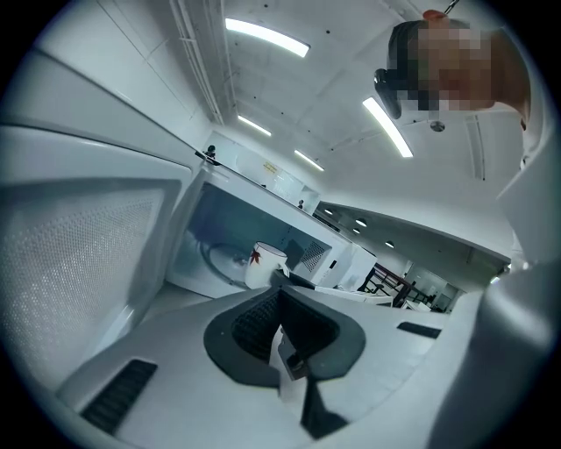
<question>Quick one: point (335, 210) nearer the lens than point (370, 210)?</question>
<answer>no</answer>
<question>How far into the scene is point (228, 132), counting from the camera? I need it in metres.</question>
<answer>4.44</answer>
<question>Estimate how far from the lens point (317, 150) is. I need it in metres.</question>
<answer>4.60</answer>
